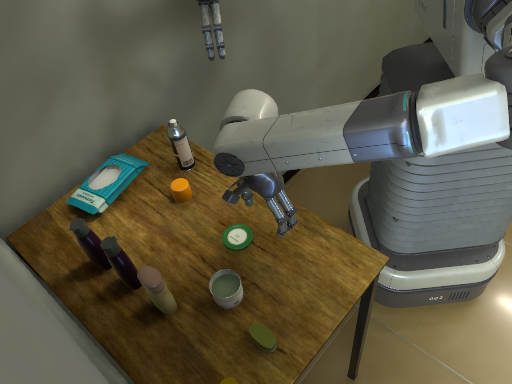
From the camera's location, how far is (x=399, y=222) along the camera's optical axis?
132.7 cm

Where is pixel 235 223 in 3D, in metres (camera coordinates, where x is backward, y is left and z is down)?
(-0.990, 0.048, 0.074)

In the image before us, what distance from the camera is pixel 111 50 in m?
1.055

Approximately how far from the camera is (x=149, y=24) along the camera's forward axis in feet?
3.616

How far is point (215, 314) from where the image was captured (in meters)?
0.847

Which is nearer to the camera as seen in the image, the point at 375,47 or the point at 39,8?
the point at 39,8

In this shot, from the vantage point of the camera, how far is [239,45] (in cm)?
139.4

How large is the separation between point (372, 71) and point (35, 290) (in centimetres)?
204.2

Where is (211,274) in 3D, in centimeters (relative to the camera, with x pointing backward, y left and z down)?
(-90.7, 9.5, 17.7)

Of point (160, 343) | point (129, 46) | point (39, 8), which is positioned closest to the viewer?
point (160, 343)

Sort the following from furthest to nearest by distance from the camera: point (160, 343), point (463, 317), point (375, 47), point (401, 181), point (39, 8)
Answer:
point (375, 47)
point (463, 317)
point (401, 181)
point (39, 8)
point (160, 343)

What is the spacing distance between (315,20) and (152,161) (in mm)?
924

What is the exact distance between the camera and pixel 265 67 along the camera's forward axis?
1.551 metres

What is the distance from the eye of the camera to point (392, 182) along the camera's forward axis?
1.246 meters

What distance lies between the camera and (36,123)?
3.265 ft

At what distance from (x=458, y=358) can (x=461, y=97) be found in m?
1.307

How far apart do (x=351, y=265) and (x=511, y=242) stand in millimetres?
1182

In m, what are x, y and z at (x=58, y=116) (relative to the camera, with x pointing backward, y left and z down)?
(-1.029, 0.480, -0.183)

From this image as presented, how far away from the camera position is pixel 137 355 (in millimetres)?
809

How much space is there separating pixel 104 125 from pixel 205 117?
1.252 ft

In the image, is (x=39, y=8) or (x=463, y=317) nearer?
(x=39, y=8)

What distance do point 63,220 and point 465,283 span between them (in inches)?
50.13

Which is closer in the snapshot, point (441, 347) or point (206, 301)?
point (206, 301)
